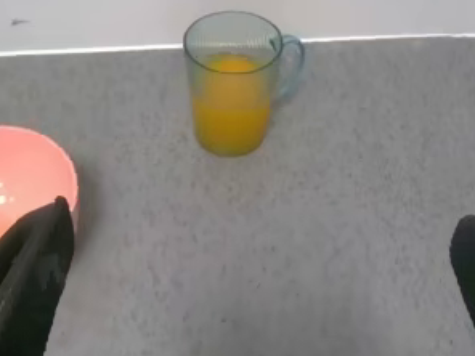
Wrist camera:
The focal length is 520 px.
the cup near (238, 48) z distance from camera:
46.9 cm.
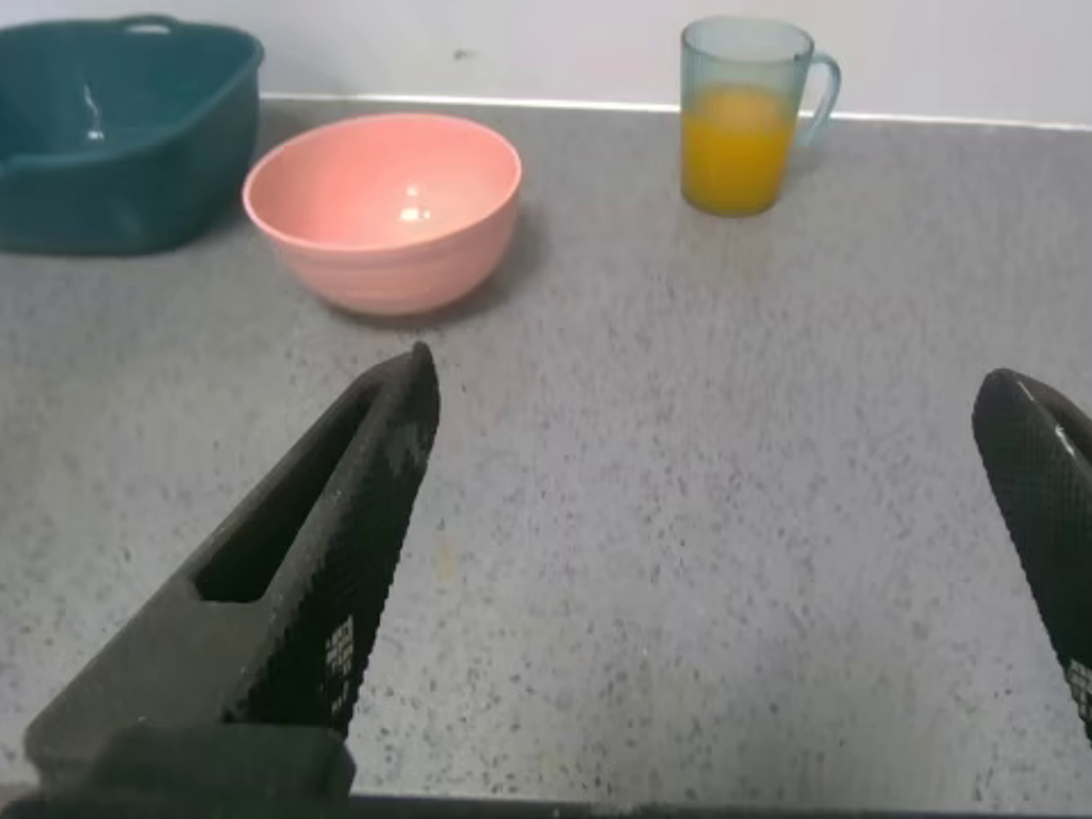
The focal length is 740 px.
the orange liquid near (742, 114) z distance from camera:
46.4 cm.
